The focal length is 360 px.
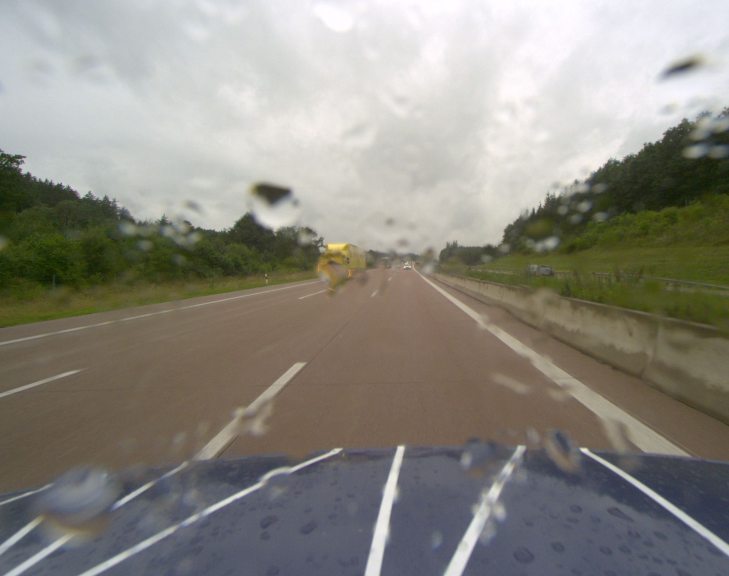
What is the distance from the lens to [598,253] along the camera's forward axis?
55.1 metres

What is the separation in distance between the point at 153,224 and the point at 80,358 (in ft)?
183

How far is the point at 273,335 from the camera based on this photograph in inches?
364

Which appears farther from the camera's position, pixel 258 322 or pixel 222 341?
pixel 258 322

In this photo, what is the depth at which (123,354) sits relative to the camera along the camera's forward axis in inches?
315

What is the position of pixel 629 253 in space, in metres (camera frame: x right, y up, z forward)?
(37.52, 4.81, 46.28)

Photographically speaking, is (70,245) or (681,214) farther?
(681,214)

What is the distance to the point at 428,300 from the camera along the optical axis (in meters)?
15.5

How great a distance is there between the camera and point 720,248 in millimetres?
31914

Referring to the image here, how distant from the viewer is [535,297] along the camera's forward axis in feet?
26.9

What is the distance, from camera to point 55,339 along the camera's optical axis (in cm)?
1006

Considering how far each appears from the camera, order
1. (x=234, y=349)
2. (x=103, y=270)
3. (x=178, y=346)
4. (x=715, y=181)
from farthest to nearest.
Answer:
(x=715, y=181), (x=103, y=270), (x=178, y=346), (x=234, y=349)

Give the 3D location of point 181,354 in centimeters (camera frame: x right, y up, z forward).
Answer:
(-358, -130, 765)

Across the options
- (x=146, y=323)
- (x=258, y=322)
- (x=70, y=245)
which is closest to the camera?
(x=258, y=322)

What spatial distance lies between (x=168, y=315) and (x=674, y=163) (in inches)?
3094

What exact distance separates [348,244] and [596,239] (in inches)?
2023

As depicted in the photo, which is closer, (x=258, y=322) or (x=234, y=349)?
(x=234, y=349)

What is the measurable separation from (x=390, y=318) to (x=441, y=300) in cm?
506

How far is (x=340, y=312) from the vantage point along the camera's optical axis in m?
13.0

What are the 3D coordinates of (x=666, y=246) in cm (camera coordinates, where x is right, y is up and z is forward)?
(3818, 525, 4085)

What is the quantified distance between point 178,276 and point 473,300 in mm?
37511

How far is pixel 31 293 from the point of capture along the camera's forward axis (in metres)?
24.3

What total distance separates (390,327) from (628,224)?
73.3m
